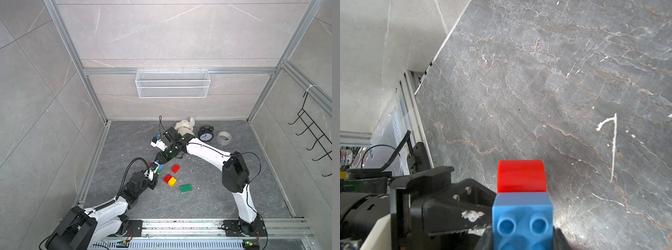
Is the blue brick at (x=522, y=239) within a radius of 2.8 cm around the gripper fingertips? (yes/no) yes
